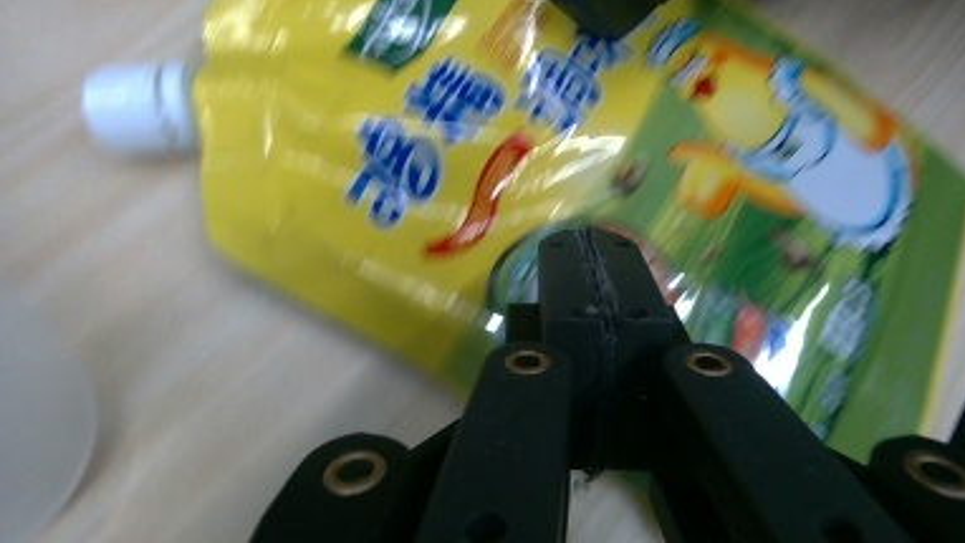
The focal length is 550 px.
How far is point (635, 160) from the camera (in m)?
0.14
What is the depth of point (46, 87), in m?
0.14
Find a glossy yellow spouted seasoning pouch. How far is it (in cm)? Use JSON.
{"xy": [433, 130], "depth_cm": 13.3}
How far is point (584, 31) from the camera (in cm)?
14.7
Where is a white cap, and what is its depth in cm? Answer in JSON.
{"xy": [135, 94], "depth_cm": 12.4}
